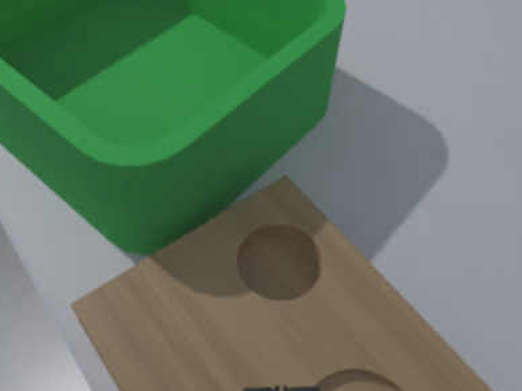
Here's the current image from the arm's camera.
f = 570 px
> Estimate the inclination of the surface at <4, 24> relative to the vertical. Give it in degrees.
Around 0°
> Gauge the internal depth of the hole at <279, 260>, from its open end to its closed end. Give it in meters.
Around 0.009 m
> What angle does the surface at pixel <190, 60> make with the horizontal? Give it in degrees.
Around 0°
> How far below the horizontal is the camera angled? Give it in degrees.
Around 55°
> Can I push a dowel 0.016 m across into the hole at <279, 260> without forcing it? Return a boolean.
True
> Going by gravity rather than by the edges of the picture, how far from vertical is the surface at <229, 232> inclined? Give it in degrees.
Around 90°
